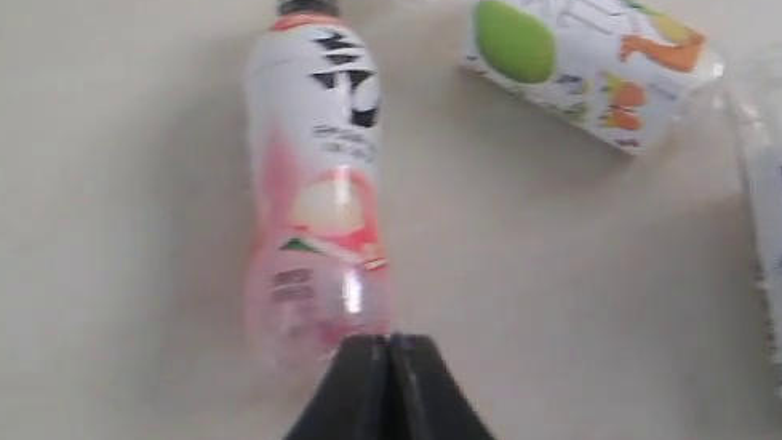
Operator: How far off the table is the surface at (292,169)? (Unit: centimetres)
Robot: 6.1
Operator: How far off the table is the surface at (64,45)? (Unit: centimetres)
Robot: 0.0
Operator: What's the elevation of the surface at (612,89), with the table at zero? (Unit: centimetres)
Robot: 5.0
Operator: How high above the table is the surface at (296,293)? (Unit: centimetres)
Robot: 6.5
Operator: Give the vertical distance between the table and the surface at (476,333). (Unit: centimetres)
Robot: 0.0
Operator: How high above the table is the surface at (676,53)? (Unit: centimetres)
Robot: 6.1
